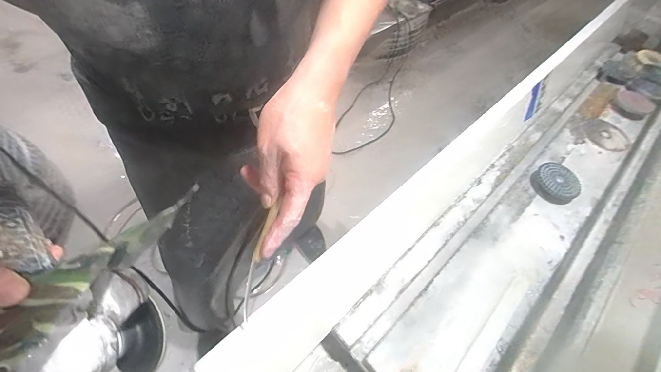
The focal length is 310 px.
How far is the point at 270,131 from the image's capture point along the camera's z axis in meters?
0.258

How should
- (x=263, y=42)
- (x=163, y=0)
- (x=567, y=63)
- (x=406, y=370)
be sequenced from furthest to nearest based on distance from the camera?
(x=567, y=63), (x=406, y=370), (x=263, y=42), (x=163, y=0)

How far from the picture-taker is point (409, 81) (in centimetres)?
173.2

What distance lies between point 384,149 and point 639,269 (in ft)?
4.048

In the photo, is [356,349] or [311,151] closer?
[311,151]

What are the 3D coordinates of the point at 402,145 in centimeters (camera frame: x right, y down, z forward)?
(37.5, -21.2, 161.0)

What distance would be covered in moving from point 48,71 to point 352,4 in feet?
7.063

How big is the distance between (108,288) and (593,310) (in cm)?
62.6

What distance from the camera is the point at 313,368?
1.486 ft

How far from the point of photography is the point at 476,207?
1.820 ft

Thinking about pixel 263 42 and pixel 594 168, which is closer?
pixel 263 42

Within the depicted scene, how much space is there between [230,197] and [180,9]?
11.80 inches

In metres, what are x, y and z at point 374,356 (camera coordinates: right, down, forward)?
(0.058, 0.227, 0.410)

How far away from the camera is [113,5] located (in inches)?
7.95

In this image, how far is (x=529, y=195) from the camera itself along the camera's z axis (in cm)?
57.6

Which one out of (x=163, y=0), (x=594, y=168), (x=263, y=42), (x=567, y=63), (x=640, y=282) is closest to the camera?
(x=163, y=0)

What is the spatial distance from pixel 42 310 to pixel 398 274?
403 mm

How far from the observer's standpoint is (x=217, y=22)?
0.247 meters

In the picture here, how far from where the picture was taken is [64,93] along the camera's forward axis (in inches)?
66.07

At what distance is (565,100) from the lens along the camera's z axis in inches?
29.31

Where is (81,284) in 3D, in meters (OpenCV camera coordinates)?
(-0.176, 0.070, 0.218)

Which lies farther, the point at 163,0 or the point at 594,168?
the point at 594,168

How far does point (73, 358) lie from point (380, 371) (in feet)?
1.080
